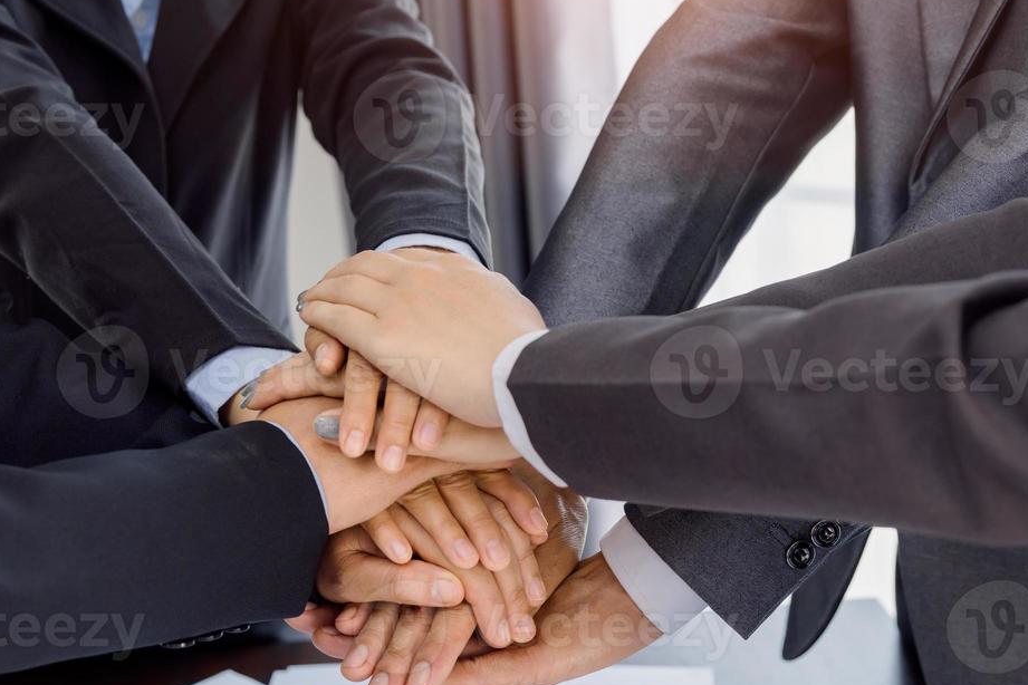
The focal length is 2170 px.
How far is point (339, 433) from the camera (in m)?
1.472
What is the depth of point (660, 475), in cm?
125.2
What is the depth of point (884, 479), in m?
1.165
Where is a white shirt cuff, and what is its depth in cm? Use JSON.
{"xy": [511, 409], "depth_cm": 134.7}
